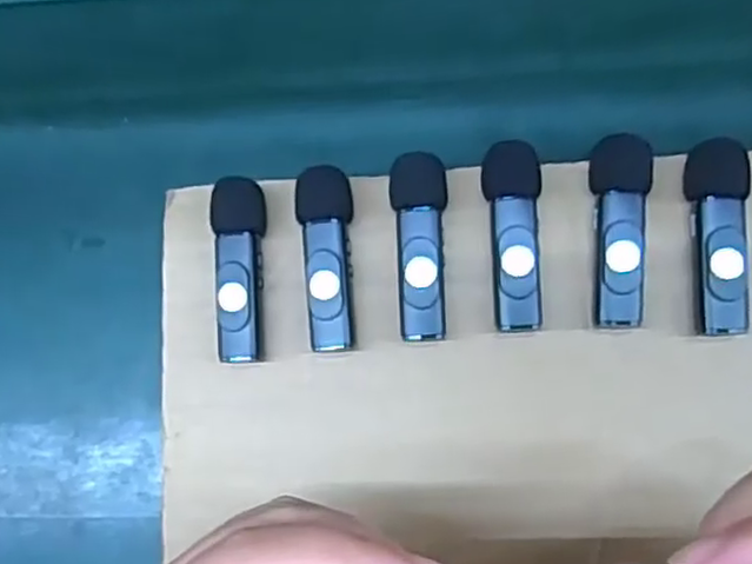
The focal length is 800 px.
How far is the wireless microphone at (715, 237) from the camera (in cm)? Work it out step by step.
Edges: (717, 138), (717, 336)
Real size across the line of sight ≈ 6.6 cm
Apparent size = 336 - 138 = 198 px
Depth = focal length · real size / apparent size = 800 · 6.6 / 198 = 26.7 cm
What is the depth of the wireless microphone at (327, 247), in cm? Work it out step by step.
Edges: (323, 164), (325, 352)
Real size across the line of sight ≈ 6.6 cm
Apparent size = √((325 - 323)² + (352 - 164)²) = 188 px
Depth = focal length · real size / apparent size = 800 · 6.6 / 188 = 28.1 cm
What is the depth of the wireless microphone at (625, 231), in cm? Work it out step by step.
Edges: (620, 133), (620, 328)
Real size across the line of sight ≈ 6.6 cm
Apparent size = 328 - 133 = 195 px
Depth = focal length · real size / apparent size = 800 · 6.6 / 195 = 27.1 cm
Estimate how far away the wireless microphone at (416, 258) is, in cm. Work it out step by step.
Edges: (418, 151), (418, 342)
Real size across the line of sight ≈ 6.6 cm
Apparent size = 342 - 151 = 191 px
Depth = focal length · real size / apparent size = 800 · 6.6 / 191 = 27.6 cm
